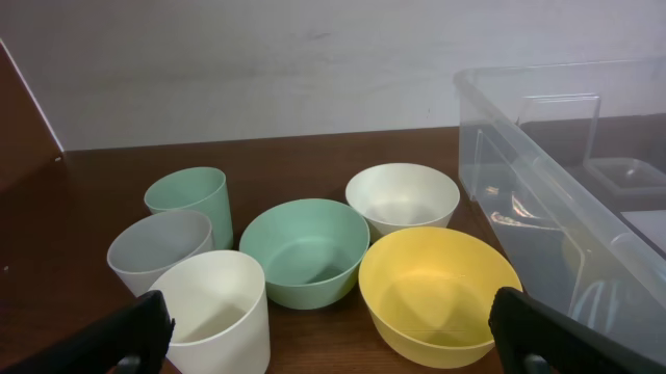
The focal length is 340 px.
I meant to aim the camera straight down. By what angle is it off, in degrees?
58
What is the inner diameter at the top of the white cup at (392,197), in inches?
4.3
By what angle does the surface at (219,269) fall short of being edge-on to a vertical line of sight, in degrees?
7
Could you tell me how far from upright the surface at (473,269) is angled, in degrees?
15
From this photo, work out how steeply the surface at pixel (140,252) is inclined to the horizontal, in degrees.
77
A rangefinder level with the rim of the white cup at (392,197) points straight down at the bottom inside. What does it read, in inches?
1.8
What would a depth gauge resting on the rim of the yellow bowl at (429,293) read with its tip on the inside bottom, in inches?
1.8
